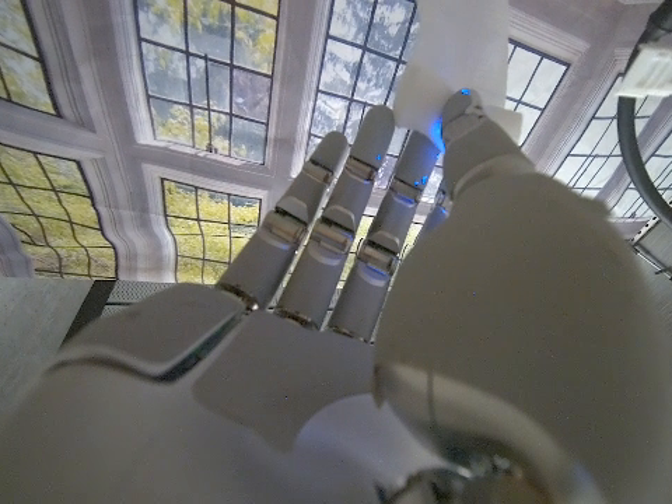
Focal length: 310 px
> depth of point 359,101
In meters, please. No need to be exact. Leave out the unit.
0.50
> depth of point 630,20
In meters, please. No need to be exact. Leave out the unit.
0.48
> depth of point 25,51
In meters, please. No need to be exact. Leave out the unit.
0.44
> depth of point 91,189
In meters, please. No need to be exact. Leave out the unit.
0.58
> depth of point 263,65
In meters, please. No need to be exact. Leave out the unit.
0.46
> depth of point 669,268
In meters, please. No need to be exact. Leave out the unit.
1.43
